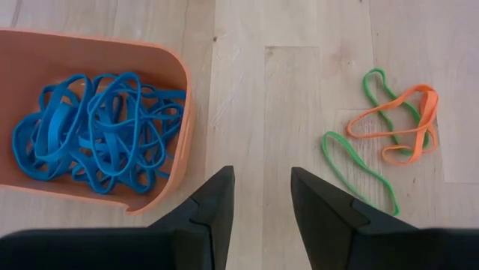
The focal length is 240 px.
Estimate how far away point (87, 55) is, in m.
0.169
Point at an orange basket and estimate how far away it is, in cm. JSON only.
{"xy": [42, 56], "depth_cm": 17.8}
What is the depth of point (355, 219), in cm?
6.2
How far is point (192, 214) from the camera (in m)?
0.064
